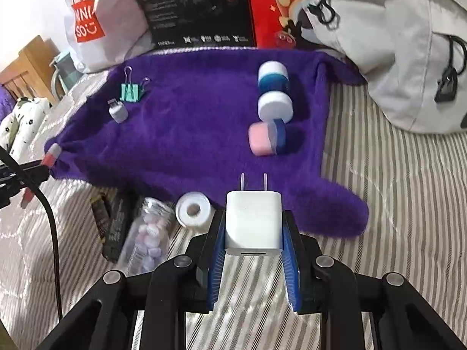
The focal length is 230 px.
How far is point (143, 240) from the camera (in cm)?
16.4
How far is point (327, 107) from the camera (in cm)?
22.8
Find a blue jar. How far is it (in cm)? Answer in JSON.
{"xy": [274, 78], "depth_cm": 24.5}
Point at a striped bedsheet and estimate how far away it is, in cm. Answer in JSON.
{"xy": [420, 203], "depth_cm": 17.9}
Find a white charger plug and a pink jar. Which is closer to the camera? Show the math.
White charger plug: at (253, 222), depth ≈ 10.4 cm
Pink jar: at (267, 139), depth ≈ 21.7 cm
Depths: 10.4 < 21.7
Closer to the camera: white charger plug
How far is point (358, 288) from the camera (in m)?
0.06
